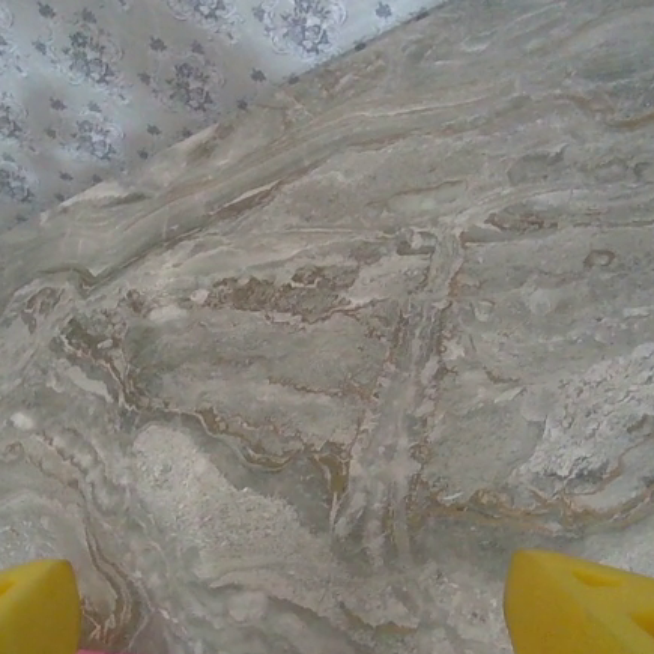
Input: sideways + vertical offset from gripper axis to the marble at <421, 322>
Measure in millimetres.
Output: right 79 mm, down 52 mm
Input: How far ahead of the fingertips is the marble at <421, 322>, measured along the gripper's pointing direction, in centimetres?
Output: approximately 24.7 cm
